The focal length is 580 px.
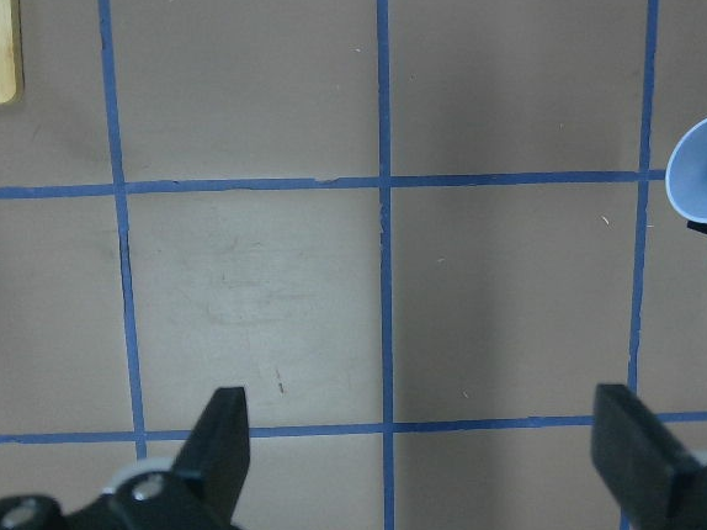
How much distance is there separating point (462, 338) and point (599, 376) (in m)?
0.139

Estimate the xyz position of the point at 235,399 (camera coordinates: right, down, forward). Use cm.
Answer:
(-2.8, 3.2, 13.7)

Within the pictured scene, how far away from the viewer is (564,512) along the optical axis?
0.571m

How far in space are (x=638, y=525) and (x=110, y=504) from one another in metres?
0.102

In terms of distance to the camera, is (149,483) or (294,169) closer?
(149,483)

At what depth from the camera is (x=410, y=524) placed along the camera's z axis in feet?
1.882

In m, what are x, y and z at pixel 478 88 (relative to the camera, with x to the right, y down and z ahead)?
(0.111, -0.157, 0.504)

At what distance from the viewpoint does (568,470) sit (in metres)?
0.563

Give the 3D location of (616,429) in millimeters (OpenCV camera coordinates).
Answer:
(59, 37, 128)

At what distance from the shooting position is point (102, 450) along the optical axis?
56.3cm

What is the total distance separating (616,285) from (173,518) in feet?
1.705

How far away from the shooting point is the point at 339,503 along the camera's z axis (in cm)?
57.0

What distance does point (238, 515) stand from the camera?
1.881ft

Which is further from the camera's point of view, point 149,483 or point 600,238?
point 600,238

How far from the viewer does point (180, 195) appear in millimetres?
522

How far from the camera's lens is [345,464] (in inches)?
22.19

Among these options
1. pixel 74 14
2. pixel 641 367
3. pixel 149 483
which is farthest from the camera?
pixel 641 367

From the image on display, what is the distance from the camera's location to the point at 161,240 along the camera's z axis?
529 mm

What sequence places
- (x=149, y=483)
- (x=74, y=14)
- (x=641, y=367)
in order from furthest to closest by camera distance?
(x=641, y=367) > (x=74, y=14) > (x=149, y=483)

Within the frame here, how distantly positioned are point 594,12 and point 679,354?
1.076 feet

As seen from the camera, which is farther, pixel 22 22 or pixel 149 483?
pixel 22 22

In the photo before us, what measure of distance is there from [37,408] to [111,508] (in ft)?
1.757

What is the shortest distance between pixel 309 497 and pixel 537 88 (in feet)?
1.449
